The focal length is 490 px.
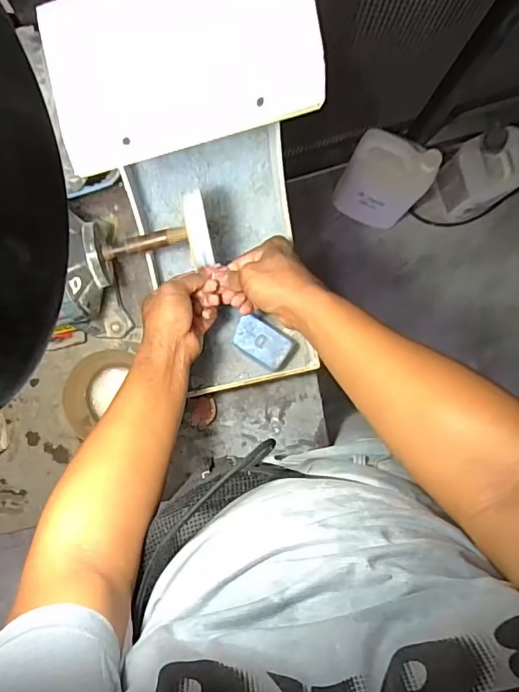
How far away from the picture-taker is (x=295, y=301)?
509mm

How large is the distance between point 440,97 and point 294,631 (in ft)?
3.478

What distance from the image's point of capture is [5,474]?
657mm

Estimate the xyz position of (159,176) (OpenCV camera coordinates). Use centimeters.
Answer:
(-13.5, -21.0, 66.6)

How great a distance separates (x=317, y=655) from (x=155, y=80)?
397 millimetres

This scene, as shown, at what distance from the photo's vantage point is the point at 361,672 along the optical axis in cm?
23.6

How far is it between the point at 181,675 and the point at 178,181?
1.940 feet

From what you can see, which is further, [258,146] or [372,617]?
[258,146]

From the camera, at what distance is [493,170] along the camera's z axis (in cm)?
126.2

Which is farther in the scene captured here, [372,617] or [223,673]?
[372,617]

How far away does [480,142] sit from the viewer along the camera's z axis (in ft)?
4.081

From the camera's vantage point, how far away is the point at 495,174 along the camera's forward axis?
1264mm

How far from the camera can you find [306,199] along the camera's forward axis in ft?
4.775

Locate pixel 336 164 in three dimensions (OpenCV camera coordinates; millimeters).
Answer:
(161, -400, 1270)

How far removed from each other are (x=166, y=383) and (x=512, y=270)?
123.5cm

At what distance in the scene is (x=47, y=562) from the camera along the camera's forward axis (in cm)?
32.6

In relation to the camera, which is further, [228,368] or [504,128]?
[504,128]

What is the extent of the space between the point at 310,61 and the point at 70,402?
43.9cm

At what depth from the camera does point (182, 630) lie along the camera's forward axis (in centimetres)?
28.9

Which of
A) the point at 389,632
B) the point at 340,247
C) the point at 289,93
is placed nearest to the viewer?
the point at 389,632

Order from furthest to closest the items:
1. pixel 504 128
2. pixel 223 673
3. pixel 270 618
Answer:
1. pixel 504 128
2. pixel 270 618
3. pixel 223 673

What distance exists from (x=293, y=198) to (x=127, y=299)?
86.8 centimetres

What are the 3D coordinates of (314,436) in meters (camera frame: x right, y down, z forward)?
(0.073, 0.133, 0.693)
